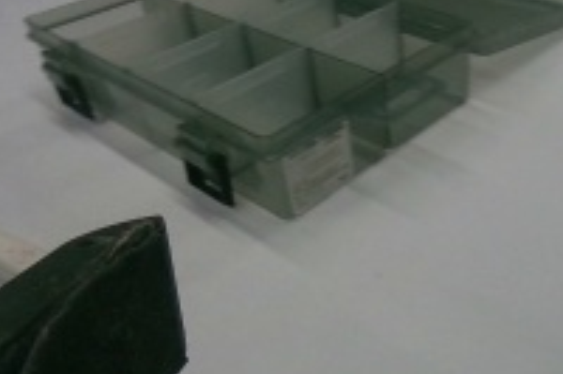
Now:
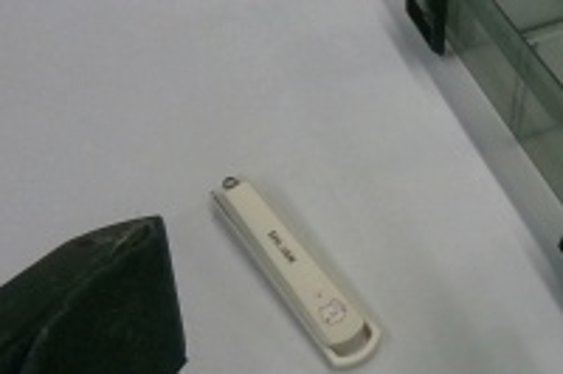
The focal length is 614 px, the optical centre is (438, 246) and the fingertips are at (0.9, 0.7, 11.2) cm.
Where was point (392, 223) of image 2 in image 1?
[71, 213]
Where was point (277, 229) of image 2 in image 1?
out of view
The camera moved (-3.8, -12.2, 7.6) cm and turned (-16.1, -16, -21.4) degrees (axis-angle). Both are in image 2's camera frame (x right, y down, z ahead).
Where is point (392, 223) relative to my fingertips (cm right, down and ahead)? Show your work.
In image 1: (71, 213)
Lens distortion: small
Without the rotation = (71, 213) rotated by (16.1, 16, 21.4) degrees = (319, -51)
Shift in y = -51 - 223 = -274 px
Pixels from centre = -51 - 246 = -297 px
Depth = (focal length * move down - pixels from centre * move ahead) / shift = (614 * (-12.2) - (-297) * 7.6) / (-274) = (-7490.8 - (-2257.2)) / (-274) = -5233.6 / (-274) = 19.1 cm
Right of the camera = (x - centre x) * depth / focal length = (392 - 438) * 19.1 / 614 = -1.4 cm
Down from the camera = (y - centre y) * depth / focal length = (223 - 246) * 19.1 / 614 = -0.7 cm
From the fingertips = (right, down, depth) - fingertips = (-1.4, -0.7, 19.1) - (0.9, 0.7, 11.2) = (-2.3, -1.4, 7.9) cm
Between the fingers? no
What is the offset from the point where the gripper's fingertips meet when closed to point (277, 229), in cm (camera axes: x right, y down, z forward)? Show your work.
In image 1: out of view, so can't triangulate
Estimated depth ~ 17.2 cm
Right of the camera = (x - centre x) * depth / focal length = (277 - 438) * 17.2 / 614 = -4.5 cm
Down from the camera = (y - centre y) * depth / focal length = (229 - 246) * 17.2 / 614 = -0.5 cm
From the fingertips = (right, down, depth) - fingertips = (-4.5, -0.5, 17.2) - (0.9, 0.7, 11.2) = (-5.4, -1.2, 6.0) cm
Between the fingers? no
